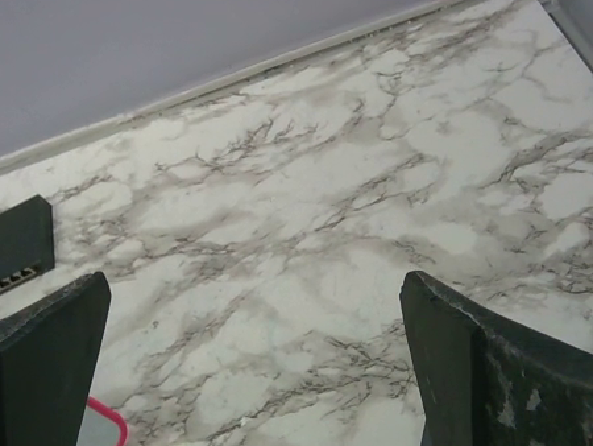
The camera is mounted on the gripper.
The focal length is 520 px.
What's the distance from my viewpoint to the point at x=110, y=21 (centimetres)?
58.6 centimetres, roughly.

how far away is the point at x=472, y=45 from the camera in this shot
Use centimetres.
Close to 55.7 centimetres.

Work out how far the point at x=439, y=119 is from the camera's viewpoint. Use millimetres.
Somewhere near 517 millimetres.

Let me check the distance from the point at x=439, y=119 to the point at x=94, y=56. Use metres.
They're about 0.415 metres apart.

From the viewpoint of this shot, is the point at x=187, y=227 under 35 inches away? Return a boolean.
True

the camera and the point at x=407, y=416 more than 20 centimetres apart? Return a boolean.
True

